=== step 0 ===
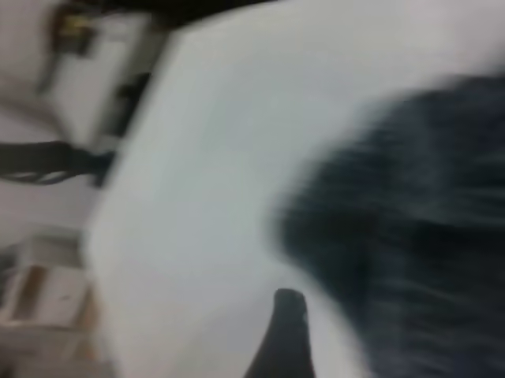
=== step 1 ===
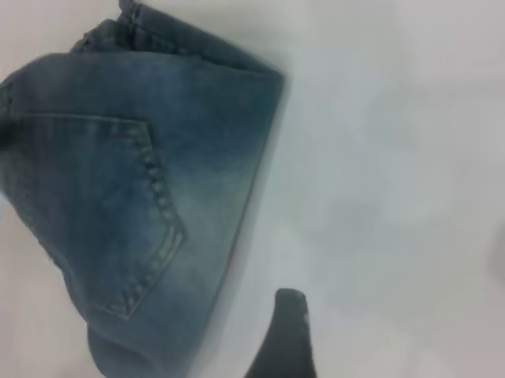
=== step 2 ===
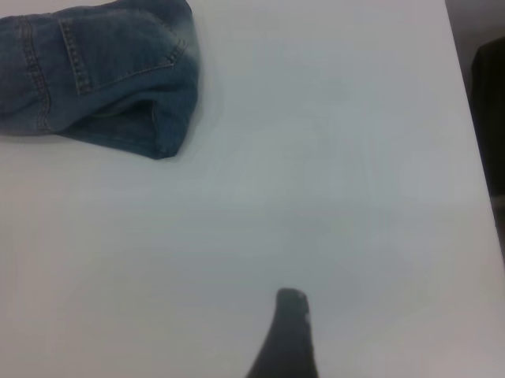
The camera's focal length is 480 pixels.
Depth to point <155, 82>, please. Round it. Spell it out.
Fifty-three centimetres.
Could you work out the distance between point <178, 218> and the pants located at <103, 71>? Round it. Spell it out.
Eighteen centimetres.
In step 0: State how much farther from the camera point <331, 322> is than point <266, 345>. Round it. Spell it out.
Twenty-five centimetres.
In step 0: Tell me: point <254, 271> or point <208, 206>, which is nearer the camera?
Point <254, 271>.
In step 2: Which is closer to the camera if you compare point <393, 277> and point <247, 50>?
Point <393, 277>.
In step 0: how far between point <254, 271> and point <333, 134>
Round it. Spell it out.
Fourteen centimetres.
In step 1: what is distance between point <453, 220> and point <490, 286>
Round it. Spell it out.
Three centimetres.
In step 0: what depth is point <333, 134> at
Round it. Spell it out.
Thirty-nine centimetres.
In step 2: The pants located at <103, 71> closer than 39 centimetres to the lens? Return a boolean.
False
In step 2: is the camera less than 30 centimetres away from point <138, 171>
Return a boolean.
False
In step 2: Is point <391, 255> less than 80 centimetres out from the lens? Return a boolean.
True
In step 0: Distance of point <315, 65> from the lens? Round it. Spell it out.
Forty-five centimetres.
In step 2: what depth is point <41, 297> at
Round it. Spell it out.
Forty-five centimetres.
